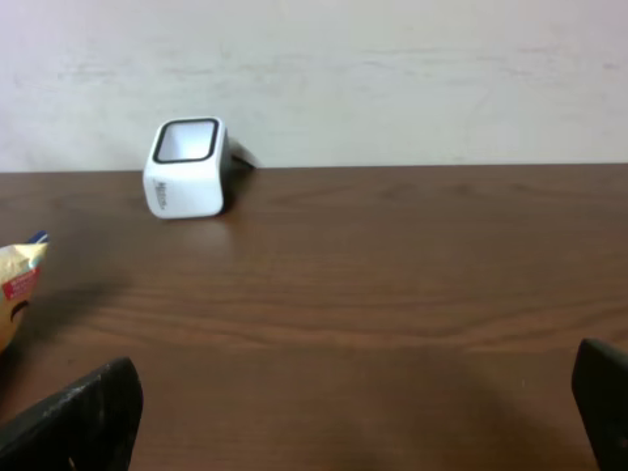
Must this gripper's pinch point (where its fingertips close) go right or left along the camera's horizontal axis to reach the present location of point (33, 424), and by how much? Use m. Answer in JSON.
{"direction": "left", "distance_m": 0.051}

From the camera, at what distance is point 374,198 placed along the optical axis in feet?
1.696

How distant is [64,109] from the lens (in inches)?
24.52

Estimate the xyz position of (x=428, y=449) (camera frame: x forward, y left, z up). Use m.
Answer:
(0.244, -0.068, -0.126)

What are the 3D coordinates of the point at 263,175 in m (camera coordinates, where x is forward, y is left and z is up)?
(0.599, 0.068, 0.083)

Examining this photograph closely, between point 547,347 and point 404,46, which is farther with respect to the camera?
point 404,46

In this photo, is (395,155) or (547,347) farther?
(395,155)

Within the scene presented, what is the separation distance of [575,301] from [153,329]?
347mm

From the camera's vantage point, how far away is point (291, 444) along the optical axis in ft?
0.843

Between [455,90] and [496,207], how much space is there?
0.528 ft

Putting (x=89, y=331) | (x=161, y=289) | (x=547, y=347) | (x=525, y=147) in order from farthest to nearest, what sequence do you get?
(x=525, y=147)
(x=161, y=289)
(x=89, y=331)
(x=547, y=347)

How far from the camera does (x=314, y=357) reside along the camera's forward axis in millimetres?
313

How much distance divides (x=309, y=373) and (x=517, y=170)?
0.413m

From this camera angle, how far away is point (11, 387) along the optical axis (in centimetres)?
31.9

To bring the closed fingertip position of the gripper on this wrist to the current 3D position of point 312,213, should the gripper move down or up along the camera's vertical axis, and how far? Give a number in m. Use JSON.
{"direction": "up", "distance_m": 0.059}

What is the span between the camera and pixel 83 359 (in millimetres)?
336

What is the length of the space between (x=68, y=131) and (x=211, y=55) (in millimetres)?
255

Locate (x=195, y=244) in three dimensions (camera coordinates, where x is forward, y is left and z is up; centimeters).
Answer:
(46.5, 12.5, -0.9)

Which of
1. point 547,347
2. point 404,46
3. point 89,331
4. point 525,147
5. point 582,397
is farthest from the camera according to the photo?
point 525,147

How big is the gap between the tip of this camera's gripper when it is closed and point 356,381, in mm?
208

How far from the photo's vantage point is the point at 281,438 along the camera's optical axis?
0.261 metres

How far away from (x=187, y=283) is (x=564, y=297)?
13.12 inches

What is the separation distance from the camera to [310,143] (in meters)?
0.591

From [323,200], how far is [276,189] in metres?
0.075

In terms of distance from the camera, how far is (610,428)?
0.253 feet

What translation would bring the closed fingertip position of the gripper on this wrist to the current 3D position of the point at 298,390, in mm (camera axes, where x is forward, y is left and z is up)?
(195, 17, -71)
